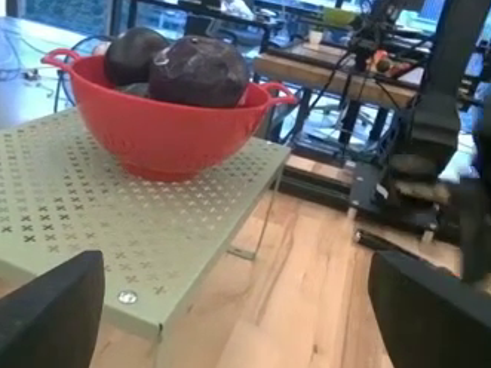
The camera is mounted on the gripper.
**Question:** Give the depth of the wrinkled purple fruit at (200, 67) relative to the camera. (Unit: millimetres)
**Answer:** Depth: 295mm.

**Question:** Give the depth of the red bowl relative to the camera. (Unit: millimetres)
**Answer:** Depth: 313mm.

**Question:** Give the depth of the dark fruit at (131, 51) relative to the camera. (Unit: millimetres)
**Answer:** Depth: 369mm.

**Question:** How wide should I open the fingers to get around the wrinkled purple fruit at (200, 67)? (Unit: millimetres)
**Answer:** Close to 64mm.

